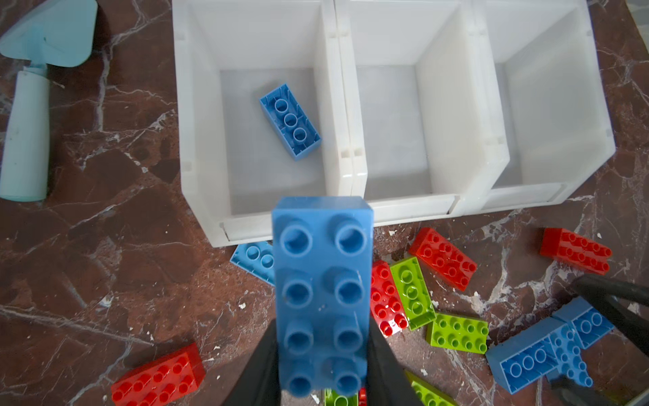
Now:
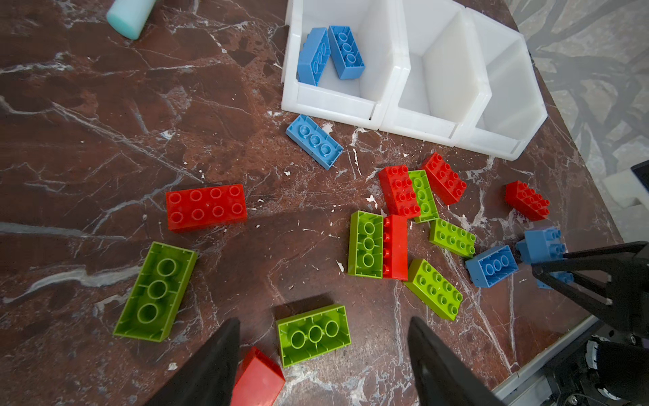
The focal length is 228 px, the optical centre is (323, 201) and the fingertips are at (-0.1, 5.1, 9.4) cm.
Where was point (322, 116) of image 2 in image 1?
[266, 239]
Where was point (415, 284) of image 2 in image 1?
out of view
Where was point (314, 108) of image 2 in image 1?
[252, 235]
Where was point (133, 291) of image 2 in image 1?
out of view
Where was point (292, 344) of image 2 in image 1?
out of view
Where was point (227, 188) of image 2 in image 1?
[173, 363]
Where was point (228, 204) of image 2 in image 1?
[176, 381]
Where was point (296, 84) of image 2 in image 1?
[217, 225]
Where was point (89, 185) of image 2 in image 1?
[47, 380]
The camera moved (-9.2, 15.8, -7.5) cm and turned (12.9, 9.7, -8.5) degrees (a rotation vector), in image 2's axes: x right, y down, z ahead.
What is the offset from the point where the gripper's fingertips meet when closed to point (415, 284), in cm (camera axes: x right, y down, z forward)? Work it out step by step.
In image 1: out of view, so can't triangulate
Estimated depth: about 25.1 cm
Right of the camera: about 10.2 cm
Down from the camera: about 8.4 cm
Offset = (right, down, depth) - fingertips = (10.2, 8.4, 25.1) - (-0.1, 5.1, 9.4) = (10.3, 3.3, 15.7) cm
Would the fingertips close on that exact spot? no
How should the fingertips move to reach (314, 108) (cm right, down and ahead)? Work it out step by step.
In image 1: (252, 235)
Lens distortion: small
With the camera's turn undone = (252, 235) rotated by (-12.9, -9.7, 8.5) degrees = (192, 279)
Disparity in y = 279 - 108 = 171 px
Pixels from centre = 279 - 201 = 78 px
Depth = (focal length * move down - pixels from centre * move ahead) / disparity = (228 * 15.8 - 78 * (-7.5)) / 171 = (3602.4 - (-585)) / 171 = 4187.4 / 171 = 24.5 cm
Right of the camera: about -1.0 cm
Down from the camera: about -9.4 cm
Offset = (right, down, depth) - fingertips = (-1.0, -9.4, 24.5) - (-0.1, 5.1, 9.4) = (-0.9, -14.5, 15.1) cm
Would the fingertips close on that exact spot? no
